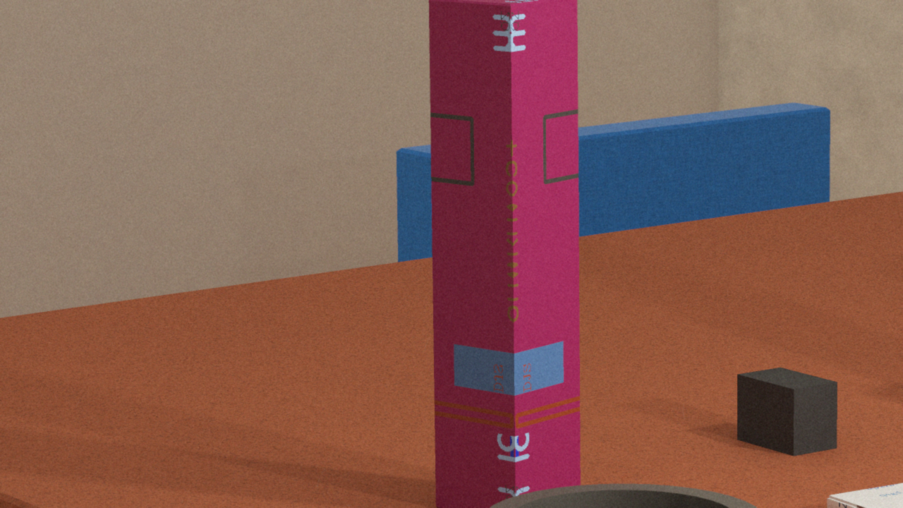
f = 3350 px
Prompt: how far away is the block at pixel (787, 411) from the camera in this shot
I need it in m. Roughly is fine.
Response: ~1.4 m

